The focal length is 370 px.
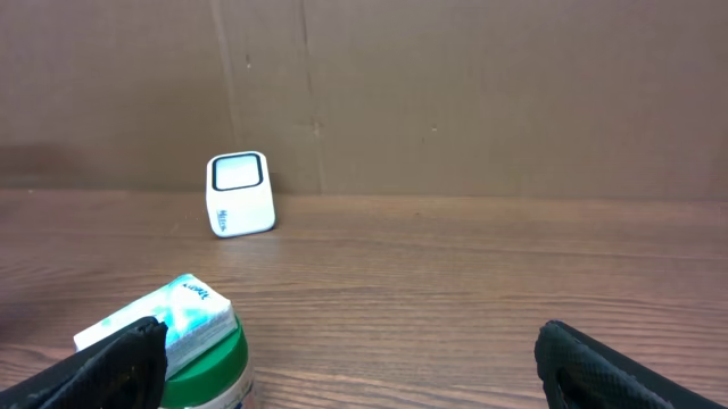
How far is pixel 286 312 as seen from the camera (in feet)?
1.249

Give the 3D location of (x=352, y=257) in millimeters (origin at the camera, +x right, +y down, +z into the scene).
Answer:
(-11, 69, 469)

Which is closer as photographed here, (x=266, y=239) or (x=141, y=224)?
(x=266, y=239)

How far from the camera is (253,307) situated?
0.391m

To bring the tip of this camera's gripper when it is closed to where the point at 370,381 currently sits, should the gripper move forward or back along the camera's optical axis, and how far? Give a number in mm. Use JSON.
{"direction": "forward", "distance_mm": 207}

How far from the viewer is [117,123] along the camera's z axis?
680 millimetres

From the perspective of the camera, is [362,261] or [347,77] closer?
[362,261]

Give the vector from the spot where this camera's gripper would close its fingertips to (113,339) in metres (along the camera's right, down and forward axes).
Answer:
(-0.053, -0.006, -0.017)

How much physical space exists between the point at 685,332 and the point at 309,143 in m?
0.531

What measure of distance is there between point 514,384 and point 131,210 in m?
0.634

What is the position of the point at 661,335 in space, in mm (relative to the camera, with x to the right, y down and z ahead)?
(271, 120, 329)

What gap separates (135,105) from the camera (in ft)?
2.157

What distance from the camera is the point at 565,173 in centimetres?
57.8

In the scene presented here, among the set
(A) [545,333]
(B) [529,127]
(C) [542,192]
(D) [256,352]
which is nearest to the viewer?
(A) [545,333]

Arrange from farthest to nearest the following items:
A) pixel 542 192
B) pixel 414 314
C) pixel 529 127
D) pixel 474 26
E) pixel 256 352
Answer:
pixel 542 192 > pixel 529 127 > pixel 474 26 > pixel 414 314 > pixel 256 352

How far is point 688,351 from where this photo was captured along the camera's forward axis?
0.312 meters

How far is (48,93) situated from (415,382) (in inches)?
31.99

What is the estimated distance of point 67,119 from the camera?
696mm

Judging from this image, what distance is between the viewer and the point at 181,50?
23.66 inches

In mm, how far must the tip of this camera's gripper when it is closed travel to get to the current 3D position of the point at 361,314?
290

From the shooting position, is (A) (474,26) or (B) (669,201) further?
(B) (669,201)

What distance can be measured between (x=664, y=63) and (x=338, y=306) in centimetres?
53.8

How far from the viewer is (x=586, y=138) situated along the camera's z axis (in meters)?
0.551

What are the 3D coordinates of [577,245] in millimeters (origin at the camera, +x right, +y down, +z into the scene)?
(277, 55, 469)

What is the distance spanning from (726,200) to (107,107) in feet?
3.407

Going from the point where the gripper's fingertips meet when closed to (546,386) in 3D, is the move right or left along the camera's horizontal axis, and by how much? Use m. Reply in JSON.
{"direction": "right", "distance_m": 0.046}

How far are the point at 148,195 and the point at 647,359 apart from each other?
30.11 inches
